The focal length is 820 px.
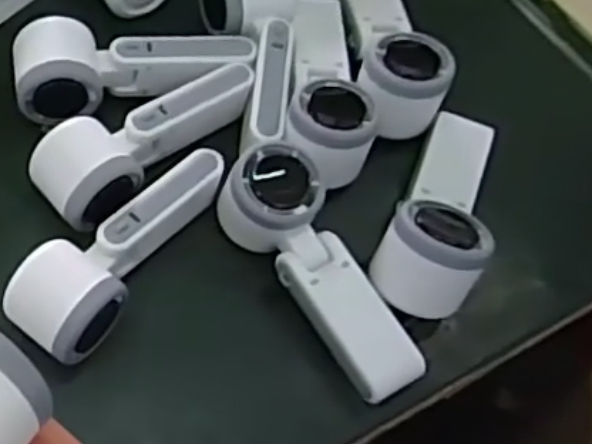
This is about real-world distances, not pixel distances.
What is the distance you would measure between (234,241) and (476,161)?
7.00 inches

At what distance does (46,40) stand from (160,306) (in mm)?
201

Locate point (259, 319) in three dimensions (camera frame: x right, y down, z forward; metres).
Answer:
(-0.027, 0.062, 0.531)

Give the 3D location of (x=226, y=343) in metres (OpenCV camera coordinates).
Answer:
(-0.047, 0.077, 0.523)

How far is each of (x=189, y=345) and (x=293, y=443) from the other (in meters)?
0.09

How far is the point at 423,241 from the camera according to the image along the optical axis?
1.685 ft

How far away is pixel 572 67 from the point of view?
2.189 ft

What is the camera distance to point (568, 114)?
644 millimetres

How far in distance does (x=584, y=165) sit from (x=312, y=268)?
0.22m

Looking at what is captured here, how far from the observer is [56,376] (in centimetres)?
47.2

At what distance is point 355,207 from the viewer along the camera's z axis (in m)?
0.61

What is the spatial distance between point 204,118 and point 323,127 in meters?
0.08

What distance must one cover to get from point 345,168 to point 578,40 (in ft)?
0.79

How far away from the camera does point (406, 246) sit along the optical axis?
53.3 centimetres

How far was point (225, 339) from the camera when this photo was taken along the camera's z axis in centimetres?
52.4

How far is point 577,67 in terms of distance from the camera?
26.31 inches

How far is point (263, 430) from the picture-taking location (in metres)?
0.50

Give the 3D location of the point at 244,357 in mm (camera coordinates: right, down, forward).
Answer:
(-36, 86, 521)
